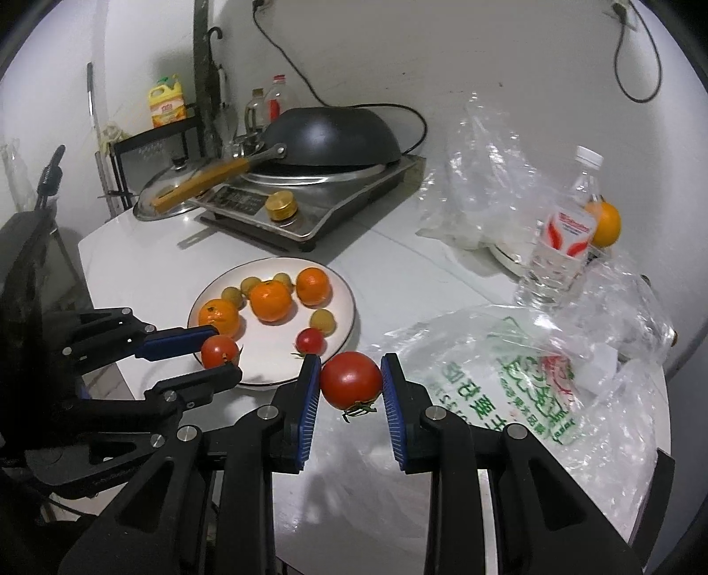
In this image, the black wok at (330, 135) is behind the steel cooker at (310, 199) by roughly 57 mm.
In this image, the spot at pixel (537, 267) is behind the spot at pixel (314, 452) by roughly 75 mm.
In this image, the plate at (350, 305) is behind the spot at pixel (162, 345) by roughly 136 mm.
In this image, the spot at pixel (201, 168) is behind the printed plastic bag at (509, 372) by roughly 342 mm.
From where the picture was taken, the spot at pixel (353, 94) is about 585 mm away.
